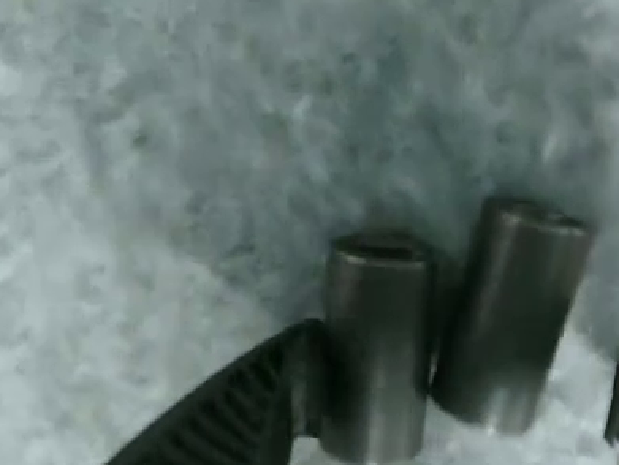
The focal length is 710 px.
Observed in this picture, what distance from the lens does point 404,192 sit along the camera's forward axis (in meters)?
0.117

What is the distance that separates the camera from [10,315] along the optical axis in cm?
13.1

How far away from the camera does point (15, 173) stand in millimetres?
125

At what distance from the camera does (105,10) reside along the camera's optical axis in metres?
0.116

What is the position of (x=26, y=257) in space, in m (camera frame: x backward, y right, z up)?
(-0.128, -0.048, -0.004)

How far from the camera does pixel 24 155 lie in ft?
0.406

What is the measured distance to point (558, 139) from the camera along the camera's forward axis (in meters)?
0.112

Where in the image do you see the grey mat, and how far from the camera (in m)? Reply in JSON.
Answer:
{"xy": [94, 21], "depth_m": 0.117}

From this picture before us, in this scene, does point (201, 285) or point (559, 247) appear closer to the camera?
point (559, 247)

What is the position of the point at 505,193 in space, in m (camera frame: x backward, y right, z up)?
(-0.115, 0.032, 0.006)

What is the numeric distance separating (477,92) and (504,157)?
11 millimetres

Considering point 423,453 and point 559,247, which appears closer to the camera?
point 559,247

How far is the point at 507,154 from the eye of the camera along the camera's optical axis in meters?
0.113

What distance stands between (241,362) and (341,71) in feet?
0.157

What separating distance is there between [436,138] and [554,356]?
4.0 cm

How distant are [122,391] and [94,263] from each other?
0.94 inches

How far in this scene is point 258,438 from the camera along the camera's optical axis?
0.099 m
